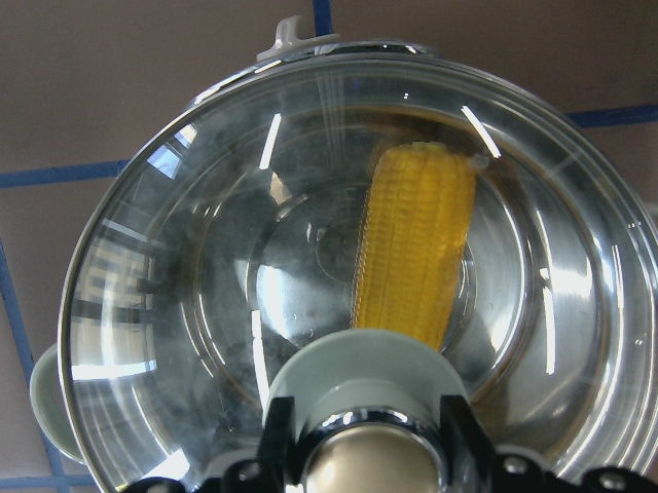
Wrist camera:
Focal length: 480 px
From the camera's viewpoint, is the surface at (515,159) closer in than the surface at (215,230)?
Yes.
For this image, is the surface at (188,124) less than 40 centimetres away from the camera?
Yes.
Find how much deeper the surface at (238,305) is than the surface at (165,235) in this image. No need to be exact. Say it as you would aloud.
Six centimetres.
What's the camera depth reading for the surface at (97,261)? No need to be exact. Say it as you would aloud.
Nineteen centimetres.
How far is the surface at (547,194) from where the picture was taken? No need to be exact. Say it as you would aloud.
Twenty centimetres.
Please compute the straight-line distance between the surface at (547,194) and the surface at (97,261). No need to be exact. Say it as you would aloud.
Nineteen centimetres.
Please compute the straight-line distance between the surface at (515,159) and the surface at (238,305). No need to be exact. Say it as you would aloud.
Seventeen centimetres.
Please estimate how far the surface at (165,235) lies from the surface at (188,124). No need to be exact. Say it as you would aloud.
Six centimetres.
